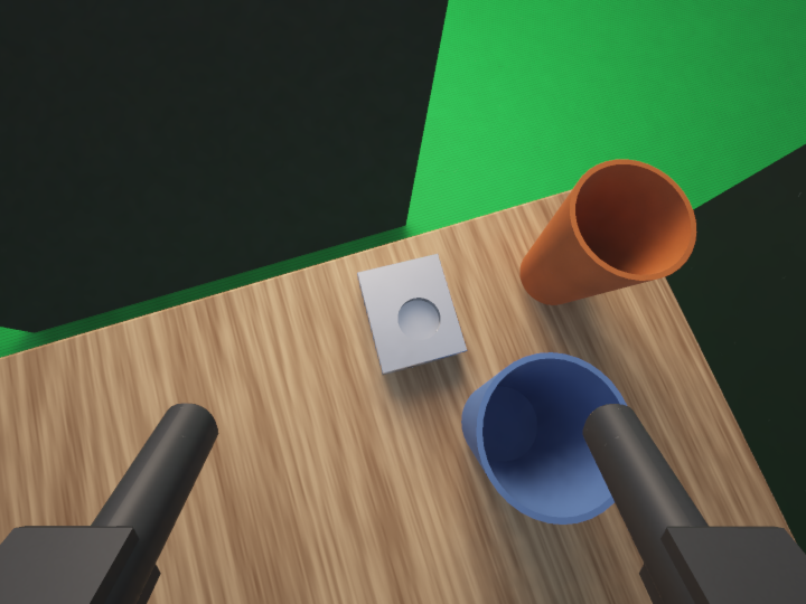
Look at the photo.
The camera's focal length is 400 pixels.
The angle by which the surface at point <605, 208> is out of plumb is 6°.
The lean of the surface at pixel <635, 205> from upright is 6°.
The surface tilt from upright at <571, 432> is 8°.
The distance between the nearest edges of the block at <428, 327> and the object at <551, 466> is 2.4 cm.
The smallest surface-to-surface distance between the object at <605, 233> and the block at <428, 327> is 5.9 cm.
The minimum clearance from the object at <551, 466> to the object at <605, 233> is 4.5 cm.
